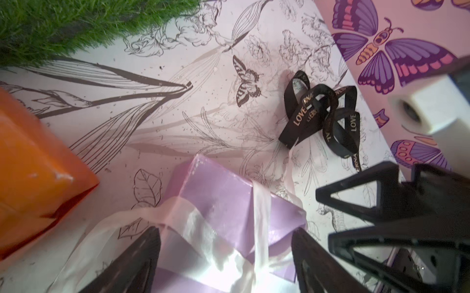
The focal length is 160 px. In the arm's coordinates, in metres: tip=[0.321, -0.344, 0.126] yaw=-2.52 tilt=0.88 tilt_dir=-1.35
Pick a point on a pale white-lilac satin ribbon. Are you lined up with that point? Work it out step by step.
Pale white-lilac satin ribbon: pixel (247, 278)
Where the gripper would land if it went straight down: (209, 228)
Gap right in the picture ≈ 0.033 m
Gap up in the picture ≈ -0.035 m
Picture right, in the arm's axes = (cos(yaw), sin(yaw)) = (cos(-2.52), sin(-2.52)) = (-0.813, -0.582)
Picture up, in the arm's axes = (-sin(yaw), cos(yaw)) = (0.582, -0.813)
Move = gap right * picture right + gap up * picture up = 0.033 * (-0.813, -0.582) + (-0.035) * (0.582, -0.813) = (-0.047, 0.009) m
Target = tip + move = (0.321, -0.344) + (-0.047, 0.009) = (0.274, -0.335) m
Distance to move = sqrt((-0.047)^2 + 0.009^2) = 0.048 m
Lined up (within 0.02 m)? 0.048 >= 0.02, so no
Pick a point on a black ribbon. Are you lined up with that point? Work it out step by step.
Black ribbon: pixel (319, 117)
Where the gripper would land if it went straight down: (209, 228)
Gap right in the picture ≈ 0.261 m
Gap up in the picture ≈ 0.176 m
Picture right, in the arm's axes = (cos(yaw), sin(yaw)) = (cos(-2.52), sin(-2.52)) = (-0.813, -0.582)
Picture up, in the arm's axes = (-sin(yaw), cos(yaw)) = (0.582, -0.813)
Move = gap right * picture right + gap up * picture up = 0.261 * (-0.813, -0.582) + 0.176 * (0.582, -0.813) = (-0.110, -0.295) m
Target = tip + move = (0.321, -0.344) + (-0.110, -0.295) = (0.211, -0.639) m
Distance to move = sqrt((-0.110)^2 + (-0.295)^2) = 0.315 m
Lined up (within 0.02 m)? 0.315 >= 0.02, so no
